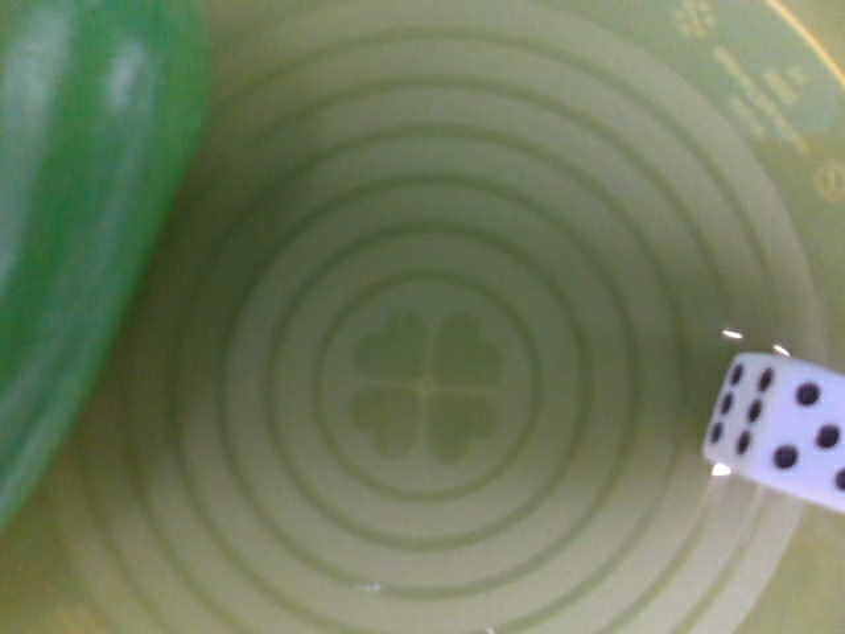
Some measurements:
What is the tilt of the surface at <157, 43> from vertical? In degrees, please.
60
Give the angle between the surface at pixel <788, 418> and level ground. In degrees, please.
0
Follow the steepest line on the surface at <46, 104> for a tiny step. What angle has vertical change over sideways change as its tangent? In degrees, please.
2
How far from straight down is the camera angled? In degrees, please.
1
